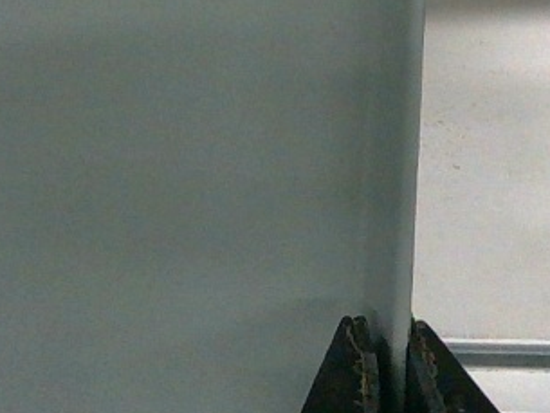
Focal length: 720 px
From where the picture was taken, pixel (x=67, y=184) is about 12.3 centimeters away.
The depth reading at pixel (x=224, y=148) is 11.6 centimeters.
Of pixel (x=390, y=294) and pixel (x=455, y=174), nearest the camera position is pixel (x=390, y=294).
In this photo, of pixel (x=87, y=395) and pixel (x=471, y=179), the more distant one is pixel (x=471, y=179).
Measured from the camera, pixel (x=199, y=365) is 11.3 centimeters away.
